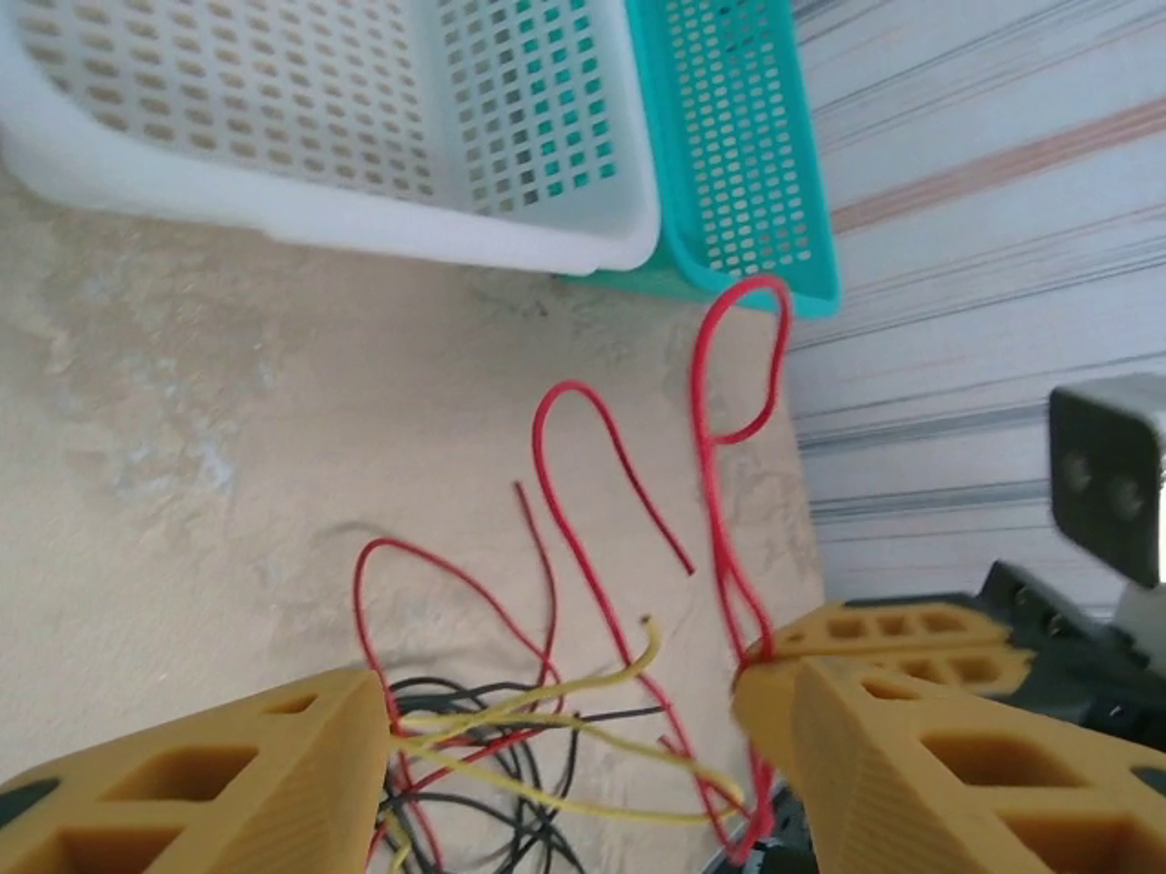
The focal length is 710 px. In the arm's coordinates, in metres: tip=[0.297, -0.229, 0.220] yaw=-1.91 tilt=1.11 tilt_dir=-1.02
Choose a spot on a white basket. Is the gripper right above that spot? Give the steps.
White basket: pixel (467, 132)
Where the gripper would land: (57, 669)
Error right in the image ≈ 0.120 m
Error up in the image ≈ 0.264 m
Image right, in the arm's axes = (cos(yaw), sin(yaw)) = (cos(-1.91), sin(-1.91)) = (-0.333, -0.943)
Image up, in the arm's axes = (-sin(yaw), cos(yaw)) = (0.943, -0.333)
Move = error right × image right + error up × image up = 0.120 × (-0.333, -0.943) + 0.264 × (0.943, -0.333) = (0.209, -0.201) m
New position = tip + move = (0.297, -0.229) + (0.209, -0.201) = (0.506, -0.430) m
Distance to move = √(0.209² + (-0.201)²) = 0.290 m
Lined up (within 0.02 m)? 0.290 ≥ 0.02, so no
